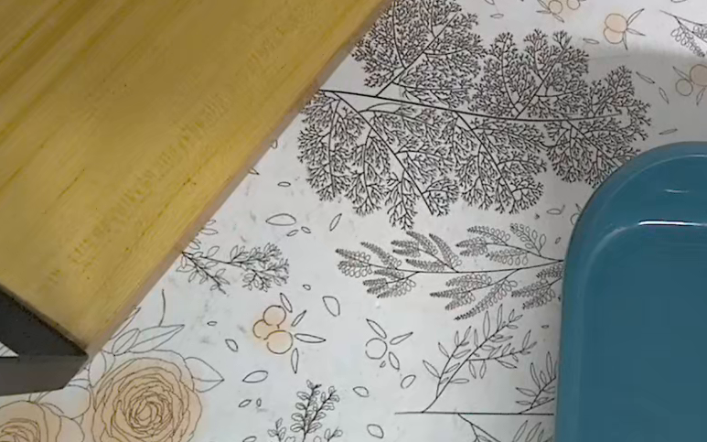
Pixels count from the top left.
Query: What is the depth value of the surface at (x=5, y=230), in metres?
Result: about 0.278 m
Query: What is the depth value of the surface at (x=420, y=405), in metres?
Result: about 0.255 m
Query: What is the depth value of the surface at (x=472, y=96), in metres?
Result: about 0.271 m
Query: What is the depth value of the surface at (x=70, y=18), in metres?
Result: about 0.289 m
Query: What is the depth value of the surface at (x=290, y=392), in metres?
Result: about 0.263 m
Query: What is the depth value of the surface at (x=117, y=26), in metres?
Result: about 0.286 m
